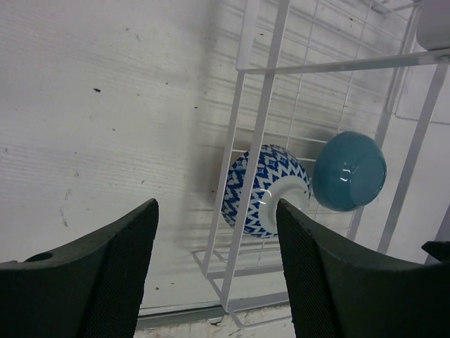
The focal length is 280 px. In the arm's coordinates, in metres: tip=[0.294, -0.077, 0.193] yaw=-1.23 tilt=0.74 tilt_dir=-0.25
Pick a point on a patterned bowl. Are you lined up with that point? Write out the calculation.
Patterned bowl: pixel (282, 177)
Where the gripper would land, going straight down: (146, 156)
Error right in the picture ~ 0.121 m
Error up in the picture ~ -0.017 m
Picture right, in the arm's axes = (cos(yaw), sin(yaw)) = (cos(-1.23), sin(-1.23)) = (0.334, -0.942)
Picture up, in the arm's axes = (-sin(yaw), cos(yaw)) = (0.942, 0.334)
Move = error right * picture right + error up * picture up = 0.121 * (0.334, -0.942) + (-0.017) * (0.942, 0.334) = (0.024, -0.120) m
Target = tip + move = (0.294, -0.077) + (0.024, -0.120) = (0.318, -0.197) m
Distance to move = sqrt(0.024**2 + (-0.120)**2) = 0.122 m
Lined up (within 0.02 m)? 0.122 >= 0.02, so no
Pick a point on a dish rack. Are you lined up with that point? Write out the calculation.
Dish rack: pixel (302, 93)
Where the gripper would land, going straight down: (146, 156)
Error right in the picture ~ 0.218 m
Error up in the picture ~ 0.073 m
Picture right, in the arm's axes = (cos(yaw), sin(yaw)) = (cos(-1.23), sin(-1.23)) = (0.334, -0.942)
Picture up, in the arm's axes = (-sin(yaw), cos(yaw)) = (0.942, 0.334)
Move = error right * picture right + error up * picture up = 0.218 * (0.334, -0.942) + 0.073 * (0.942, 0.334) = (0.142, -0.181) m
Target = tip + move = (0.294, -0.077) + (0.142, -0.181) = (0.436, -0.258) m
Distance to move = sqrt(0.142**2 + (-0.181)**2) = 0.230 m
Lined up (within 0.02 m)? 0.230 >= 0.02, so no
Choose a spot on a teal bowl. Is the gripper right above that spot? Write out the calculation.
Teal bowl: pixel (350, 169)
Where the gripper would land, going straight down: (146, 156)
Error right in the picture ~ 0.233 m
Error up in the picture ~ -0.020 m
Picture right, in the arm's axes = (cos(yaw), sin(yaw)) = (cos(-1.23), sin(-1.23)) = (0.334, -0.942)
Picture up, in the arm's axes = (-sin(yaw), cos(yaw)) = (0.942, 0.334)
Move = error right * picture right + error up * picture up = 0.233 * (0.334, -0.942) + (-0.020) * (0.942, 0.334) = (0.059, -0.226) m
Target = tip + move = (0.294, -0.077) + (0.059, -0.226) = (0.353, -0.303) m
Distance to move = sqrt(0.059**2 + (-0.226)**2) = 0.234 m
Lined up (within 0.02 m)? 0.234 >= 0.02, so no
